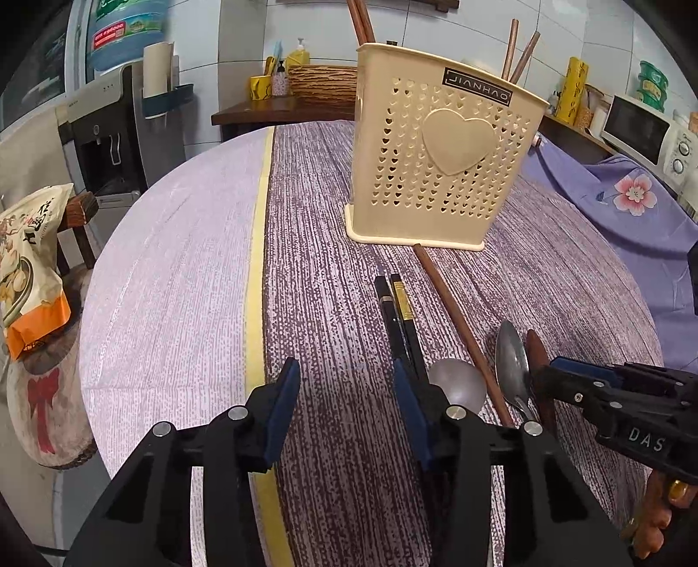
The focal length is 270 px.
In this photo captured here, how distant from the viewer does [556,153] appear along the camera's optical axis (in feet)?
1.85

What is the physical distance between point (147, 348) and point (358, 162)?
18.9cm

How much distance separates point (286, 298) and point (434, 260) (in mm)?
122

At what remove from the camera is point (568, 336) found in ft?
0.56

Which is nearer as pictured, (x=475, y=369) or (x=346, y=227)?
(x=475, y=369)

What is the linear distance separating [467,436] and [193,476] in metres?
0.12

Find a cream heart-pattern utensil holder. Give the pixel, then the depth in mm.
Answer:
(444,157), 160 mm

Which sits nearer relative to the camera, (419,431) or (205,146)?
(419,431)

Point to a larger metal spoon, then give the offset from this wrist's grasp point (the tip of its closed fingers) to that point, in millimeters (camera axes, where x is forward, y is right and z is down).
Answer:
[513, 357], offset (9, 101, 5)

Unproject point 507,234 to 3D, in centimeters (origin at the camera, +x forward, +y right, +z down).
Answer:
(26.0, 17.9, -6.6)

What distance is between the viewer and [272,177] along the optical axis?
0.938 ft

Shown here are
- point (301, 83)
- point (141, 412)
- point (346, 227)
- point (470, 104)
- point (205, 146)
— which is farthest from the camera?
point (205, 146)

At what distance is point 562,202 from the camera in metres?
0.39

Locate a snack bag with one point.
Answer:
(31, 271)

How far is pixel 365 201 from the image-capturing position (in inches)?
7.57

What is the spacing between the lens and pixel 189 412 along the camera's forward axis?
11.2cm

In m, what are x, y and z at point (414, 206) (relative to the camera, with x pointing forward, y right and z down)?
(0.195, 0.050, -0.067)

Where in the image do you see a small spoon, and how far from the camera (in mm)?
(458,384), 139 mm

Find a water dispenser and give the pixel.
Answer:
(109, 130)

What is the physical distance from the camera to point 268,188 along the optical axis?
268 mm

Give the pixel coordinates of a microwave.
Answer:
(645, 135)

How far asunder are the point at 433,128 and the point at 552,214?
343mm

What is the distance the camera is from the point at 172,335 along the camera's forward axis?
14.1cm
